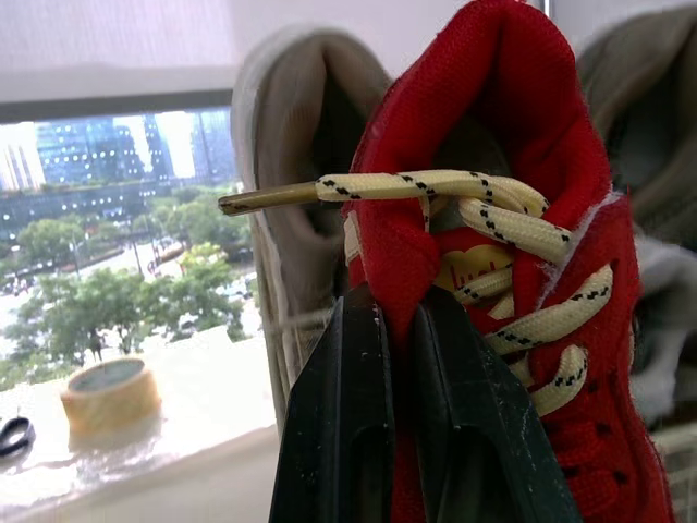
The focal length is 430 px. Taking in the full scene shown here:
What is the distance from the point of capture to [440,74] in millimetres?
83

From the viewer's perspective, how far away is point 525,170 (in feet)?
0.33

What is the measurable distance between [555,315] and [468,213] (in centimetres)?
2.6

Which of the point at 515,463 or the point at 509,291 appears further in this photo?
the point at 509,291

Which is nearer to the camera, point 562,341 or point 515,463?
point 515,463

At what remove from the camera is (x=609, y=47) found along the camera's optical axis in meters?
0.18

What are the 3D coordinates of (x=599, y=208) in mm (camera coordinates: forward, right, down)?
(84, 49, -10)

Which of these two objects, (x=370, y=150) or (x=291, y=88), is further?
(x=291, y=88)

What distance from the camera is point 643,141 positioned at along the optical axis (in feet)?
0.62

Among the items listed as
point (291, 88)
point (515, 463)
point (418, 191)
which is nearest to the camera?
point (515, 463)

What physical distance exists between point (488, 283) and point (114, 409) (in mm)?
435

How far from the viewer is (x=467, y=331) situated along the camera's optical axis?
7.5cm

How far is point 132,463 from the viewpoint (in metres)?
0.36

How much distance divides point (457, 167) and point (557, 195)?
0.02 meters

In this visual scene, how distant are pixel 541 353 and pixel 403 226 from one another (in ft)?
0.12

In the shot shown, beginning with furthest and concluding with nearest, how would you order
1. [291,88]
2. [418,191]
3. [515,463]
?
[291,88] > [418,191] > [515,463]

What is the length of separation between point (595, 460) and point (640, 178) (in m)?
0.16

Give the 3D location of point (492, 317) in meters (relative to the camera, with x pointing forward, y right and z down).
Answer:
(0.089, 0.029, 0.012)

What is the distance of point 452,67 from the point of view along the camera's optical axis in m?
0.08

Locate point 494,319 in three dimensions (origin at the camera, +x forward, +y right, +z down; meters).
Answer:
(0.088, 0.030, 0.012)

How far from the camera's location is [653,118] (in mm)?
182

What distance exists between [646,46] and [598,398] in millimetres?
160

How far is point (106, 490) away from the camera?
13.41 inches
